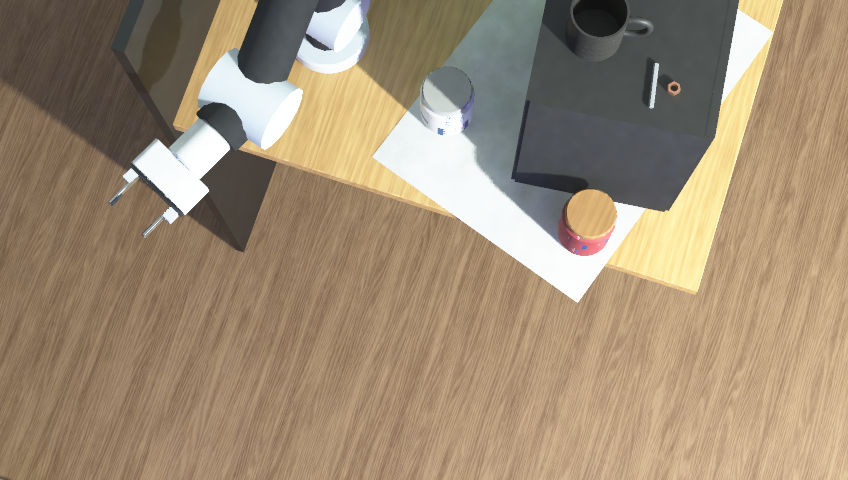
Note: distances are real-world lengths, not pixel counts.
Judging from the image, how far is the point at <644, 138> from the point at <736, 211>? 1.36m.
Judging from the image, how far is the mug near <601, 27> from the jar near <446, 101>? 0.37m.
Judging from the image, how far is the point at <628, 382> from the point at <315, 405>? 0.69m.
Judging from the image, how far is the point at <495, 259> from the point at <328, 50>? 1.02m.
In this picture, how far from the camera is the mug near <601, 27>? 2.01m.
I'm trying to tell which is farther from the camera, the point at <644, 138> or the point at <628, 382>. The point at <628, 382>.
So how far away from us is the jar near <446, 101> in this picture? 2.30m.
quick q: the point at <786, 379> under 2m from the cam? No.
